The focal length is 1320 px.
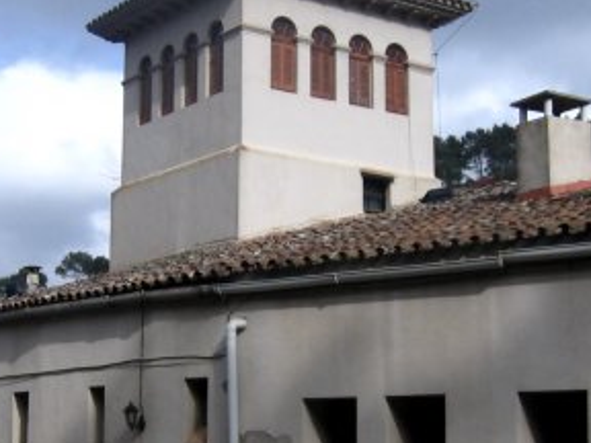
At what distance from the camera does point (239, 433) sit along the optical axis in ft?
48.2

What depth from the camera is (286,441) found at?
14.3m

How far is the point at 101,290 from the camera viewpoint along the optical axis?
16759mm

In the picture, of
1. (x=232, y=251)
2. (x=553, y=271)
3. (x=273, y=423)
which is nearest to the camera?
(x=553, y=271)

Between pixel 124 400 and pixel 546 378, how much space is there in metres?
6.46

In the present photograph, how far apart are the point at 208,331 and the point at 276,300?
1.21 metres

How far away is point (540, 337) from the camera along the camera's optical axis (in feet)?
40.0

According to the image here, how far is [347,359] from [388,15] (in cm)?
1182

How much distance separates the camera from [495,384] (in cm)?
1251

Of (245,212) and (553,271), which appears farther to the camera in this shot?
(245,212)

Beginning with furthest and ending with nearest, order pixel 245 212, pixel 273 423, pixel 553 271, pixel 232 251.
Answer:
pixel 245 212, pixel 232 251, pixel 273 423, pixel 553 271

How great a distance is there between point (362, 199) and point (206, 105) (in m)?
3.26

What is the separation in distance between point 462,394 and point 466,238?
152 centimetres

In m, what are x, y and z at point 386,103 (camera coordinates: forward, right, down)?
(24.38, 1.68, -2.17)

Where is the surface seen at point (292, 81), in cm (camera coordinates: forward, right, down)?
(2315, -5, -245)

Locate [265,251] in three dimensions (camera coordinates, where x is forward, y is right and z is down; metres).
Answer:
(15.73, -0.36, 0.36)

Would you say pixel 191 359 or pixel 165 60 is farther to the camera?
pixel 165 60

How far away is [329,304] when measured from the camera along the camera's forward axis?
14084mm

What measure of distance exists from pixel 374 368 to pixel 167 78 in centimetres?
1236

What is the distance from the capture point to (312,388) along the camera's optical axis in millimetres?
14143

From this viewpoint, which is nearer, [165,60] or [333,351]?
[333,351]

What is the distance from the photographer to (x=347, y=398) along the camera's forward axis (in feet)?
45.7

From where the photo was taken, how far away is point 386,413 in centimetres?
1346
